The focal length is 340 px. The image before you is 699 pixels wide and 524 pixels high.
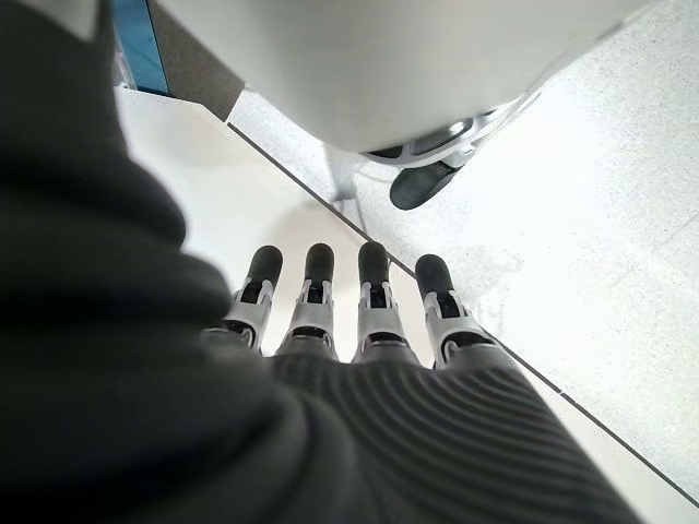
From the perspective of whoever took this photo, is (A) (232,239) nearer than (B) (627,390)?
Yes

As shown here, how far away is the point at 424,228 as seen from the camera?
1.891 feet

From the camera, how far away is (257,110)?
61.4cm

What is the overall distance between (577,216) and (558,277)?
0.311 ft

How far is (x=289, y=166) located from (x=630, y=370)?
2.023ft

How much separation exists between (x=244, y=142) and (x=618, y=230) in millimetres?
573

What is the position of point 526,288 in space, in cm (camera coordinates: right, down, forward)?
(31.1, 7.4, 55.0)

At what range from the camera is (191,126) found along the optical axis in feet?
1.667

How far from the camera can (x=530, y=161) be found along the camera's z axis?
49.5 cm

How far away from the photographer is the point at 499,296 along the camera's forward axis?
1.860 ft

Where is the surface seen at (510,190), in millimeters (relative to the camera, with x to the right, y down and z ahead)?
(268, -74, 515)

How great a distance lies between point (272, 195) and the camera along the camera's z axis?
509mm

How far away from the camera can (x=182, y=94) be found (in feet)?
1.786

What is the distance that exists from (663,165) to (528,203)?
14.9 centimetres

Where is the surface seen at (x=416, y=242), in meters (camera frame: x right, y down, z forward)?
(0.153, 0.003, 0.589)

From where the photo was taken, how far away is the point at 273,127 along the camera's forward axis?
2.008 feet

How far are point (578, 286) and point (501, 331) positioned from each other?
0.421 ft

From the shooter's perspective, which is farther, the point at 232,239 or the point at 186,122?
the point at 186,122

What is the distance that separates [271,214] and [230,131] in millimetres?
226

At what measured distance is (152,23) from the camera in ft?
1.315
